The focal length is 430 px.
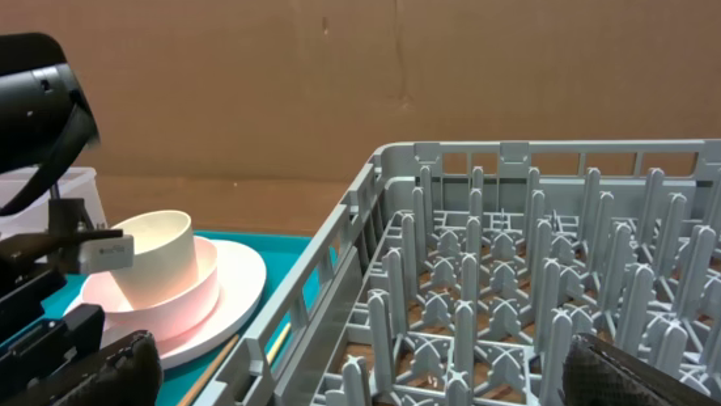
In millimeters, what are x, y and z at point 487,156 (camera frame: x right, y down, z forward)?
(145, -53, 487)

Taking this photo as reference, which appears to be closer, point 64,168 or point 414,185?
point 64,168

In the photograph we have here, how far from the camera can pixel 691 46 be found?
456 millimetres

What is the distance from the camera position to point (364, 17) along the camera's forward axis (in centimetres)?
54.9

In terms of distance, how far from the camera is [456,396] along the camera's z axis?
0.727 ft

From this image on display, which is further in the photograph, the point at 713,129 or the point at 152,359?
the point at 713,129

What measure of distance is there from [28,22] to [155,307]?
70.8 centimetres

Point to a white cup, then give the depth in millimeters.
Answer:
(156, 259), 340 millimeters

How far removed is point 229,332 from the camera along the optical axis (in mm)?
354

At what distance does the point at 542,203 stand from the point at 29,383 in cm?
41.1

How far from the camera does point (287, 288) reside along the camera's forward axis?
25.9cm

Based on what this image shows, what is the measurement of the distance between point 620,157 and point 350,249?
369 millimetres

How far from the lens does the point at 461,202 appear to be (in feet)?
1.57

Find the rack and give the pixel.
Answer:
[534,266]

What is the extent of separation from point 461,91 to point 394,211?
19.4cm

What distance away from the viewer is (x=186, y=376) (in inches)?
13.05

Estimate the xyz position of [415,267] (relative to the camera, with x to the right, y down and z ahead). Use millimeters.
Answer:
(48, 56, 372)

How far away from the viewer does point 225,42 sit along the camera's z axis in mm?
627

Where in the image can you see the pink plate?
(240, 286)

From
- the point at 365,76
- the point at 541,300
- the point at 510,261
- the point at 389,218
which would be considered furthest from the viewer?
the point at 365,76
